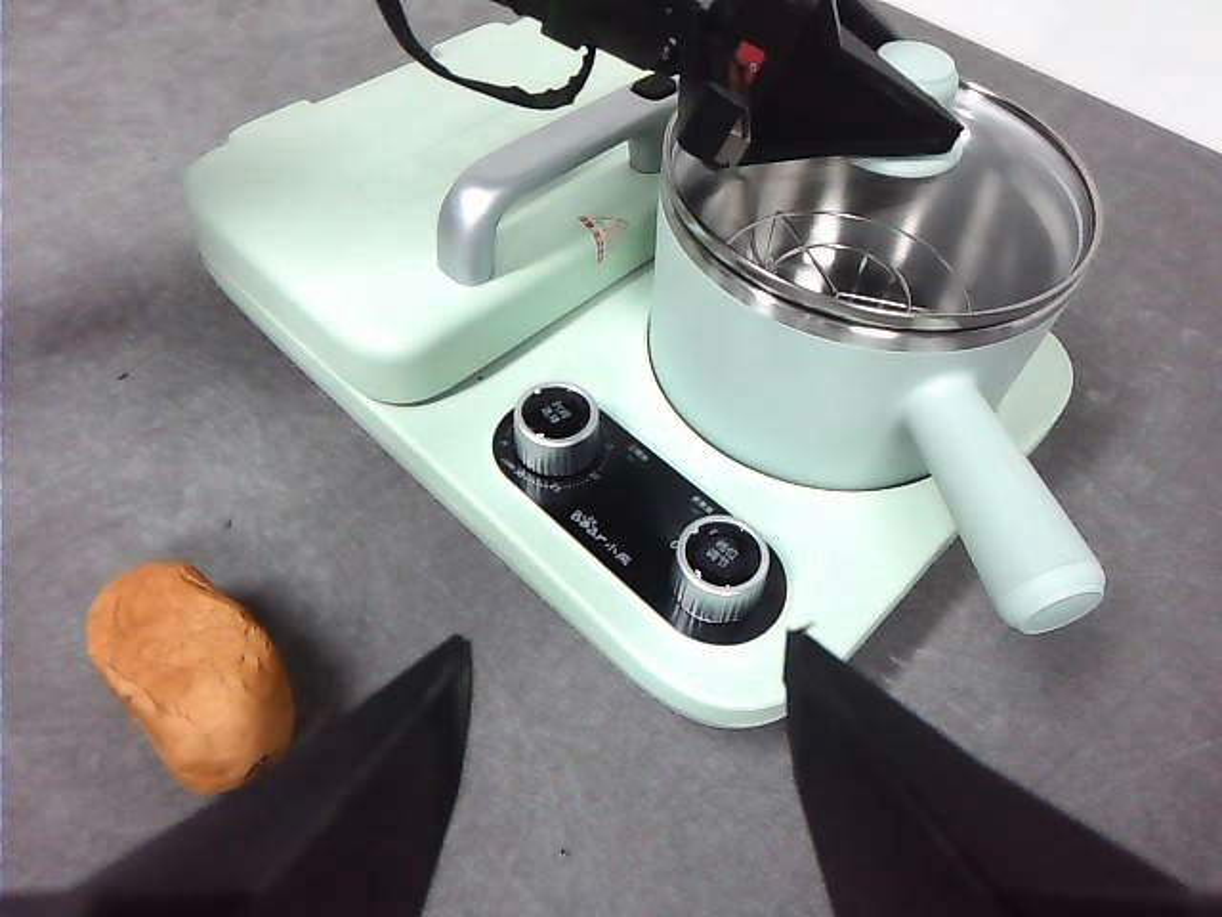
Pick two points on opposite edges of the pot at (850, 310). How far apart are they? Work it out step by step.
Actual size ≈ 14.1 cm
Edges: (654, 361), (1028, 357)
Size in the image = √((1028 - 654)² + (361 - 357)²) = 374 px
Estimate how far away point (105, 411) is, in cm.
41.3
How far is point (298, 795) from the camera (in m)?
0.080
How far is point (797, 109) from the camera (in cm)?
29.4
